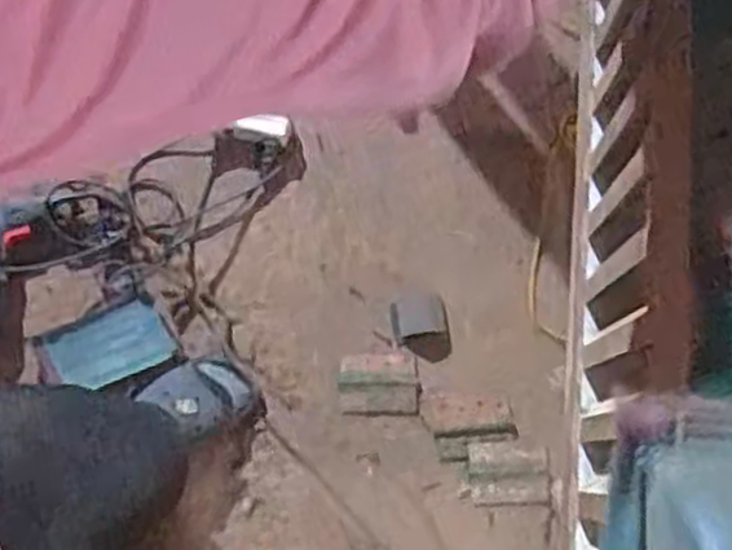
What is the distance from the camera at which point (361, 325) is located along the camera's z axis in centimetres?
129.0

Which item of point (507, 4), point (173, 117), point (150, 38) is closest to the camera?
point (150, 38)

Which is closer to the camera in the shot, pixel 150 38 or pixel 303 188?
pixel 150 38

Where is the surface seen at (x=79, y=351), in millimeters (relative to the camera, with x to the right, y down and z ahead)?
(-375, 99, 1253)

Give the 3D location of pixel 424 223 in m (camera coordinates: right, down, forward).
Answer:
(0.080, -0.072, 1.317)

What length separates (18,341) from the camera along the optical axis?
1.247 meters

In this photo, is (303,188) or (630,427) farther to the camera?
(303,188)

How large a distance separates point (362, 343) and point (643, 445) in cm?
94.7

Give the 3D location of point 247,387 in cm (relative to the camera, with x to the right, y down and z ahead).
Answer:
(-15.5, 14.5, 125.7)

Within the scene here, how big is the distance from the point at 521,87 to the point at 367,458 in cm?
56.5

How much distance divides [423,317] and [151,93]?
1.026 metres

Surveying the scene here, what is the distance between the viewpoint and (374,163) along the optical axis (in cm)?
132.2

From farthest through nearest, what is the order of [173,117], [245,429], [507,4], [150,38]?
1. [245,429]
2. [507,4]
3. [173,117]
4. [150,38]

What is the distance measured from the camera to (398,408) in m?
1.271

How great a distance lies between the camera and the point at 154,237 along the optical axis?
50.90 inches

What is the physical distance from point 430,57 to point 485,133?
3.738 ft

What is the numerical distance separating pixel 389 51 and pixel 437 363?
38.76 inches

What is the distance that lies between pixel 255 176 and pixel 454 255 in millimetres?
293

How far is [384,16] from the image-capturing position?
11.85 inches

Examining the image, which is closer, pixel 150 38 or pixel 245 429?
pixel 150 38

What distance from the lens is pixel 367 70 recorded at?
1.072 feet

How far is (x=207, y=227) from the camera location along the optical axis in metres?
1.296

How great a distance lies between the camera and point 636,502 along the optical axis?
1.122 feet
